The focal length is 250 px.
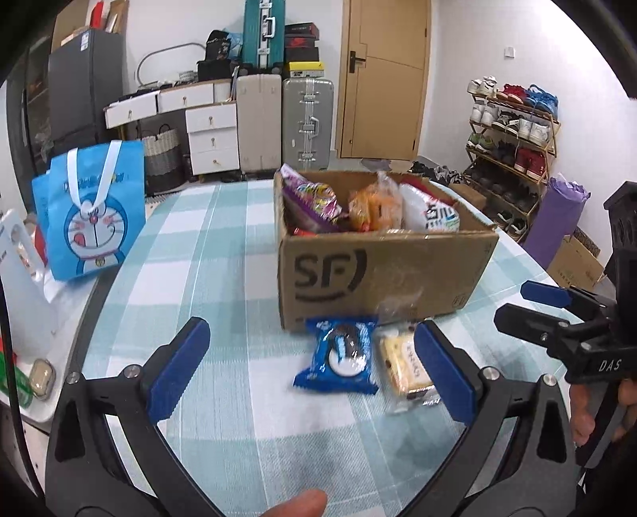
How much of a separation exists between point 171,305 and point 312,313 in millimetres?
159

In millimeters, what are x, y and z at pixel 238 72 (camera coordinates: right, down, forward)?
(-505, -1219, 1316)

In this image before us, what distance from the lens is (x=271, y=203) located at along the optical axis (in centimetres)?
43.8

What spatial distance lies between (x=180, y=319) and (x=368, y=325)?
0.186 m

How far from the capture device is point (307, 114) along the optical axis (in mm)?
1544

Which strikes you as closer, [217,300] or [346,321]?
[346,321]

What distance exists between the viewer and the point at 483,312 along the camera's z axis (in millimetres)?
237

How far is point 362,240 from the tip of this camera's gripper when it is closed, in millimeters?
61

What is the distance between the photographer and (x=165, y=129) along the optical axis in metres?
1.733

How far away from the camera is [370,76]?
1.940 metres

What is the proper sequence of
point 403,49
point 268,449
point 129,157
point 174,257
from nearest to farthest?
1. point 268,449
2. point 174,257
3. point 129,157
4. point 403,49

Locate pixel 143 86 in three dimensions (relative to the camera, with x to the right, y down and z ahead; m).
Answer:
(-1.425, -1.379, 1.364)

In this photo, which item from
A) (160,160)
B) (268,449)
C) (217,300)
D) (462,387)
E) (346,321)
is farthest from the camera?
(160,160)

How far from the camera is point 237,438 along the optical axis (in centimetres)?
13.5

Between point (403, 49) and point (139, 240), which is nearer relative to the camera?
point (139, 240)

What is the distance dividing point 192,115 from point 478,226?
1754 millimetres

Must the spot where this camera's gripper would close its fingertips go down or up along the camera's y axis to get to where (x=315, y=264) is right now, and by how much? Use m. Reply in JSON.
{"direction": "up", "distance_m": 0.024}

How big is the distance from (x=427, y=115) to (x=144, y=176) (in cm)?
291.5

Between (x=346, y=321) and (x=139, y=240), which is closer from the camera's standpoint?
(x=346, y=321)

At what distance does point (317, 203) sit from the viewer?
23.7cm

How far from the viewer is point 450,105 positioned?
191.1 centimetres

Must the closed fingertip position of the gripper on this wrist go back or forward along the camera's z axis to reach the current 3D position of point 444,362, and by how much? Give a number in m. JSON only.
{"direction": "back", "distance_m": 0.053}

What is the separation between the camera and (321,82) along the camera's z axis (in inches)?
55.93

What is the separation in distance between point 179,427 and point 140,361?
0.079 metres

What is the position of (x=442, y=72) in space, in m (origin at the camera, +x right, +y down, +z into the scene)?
(1.417, -1.907, 1.854)

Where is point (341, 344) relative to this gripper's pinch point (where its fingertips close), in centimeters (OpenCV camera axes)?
(2.4, 4.0, 4.8)

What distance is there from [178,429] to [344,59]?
2.583 meters
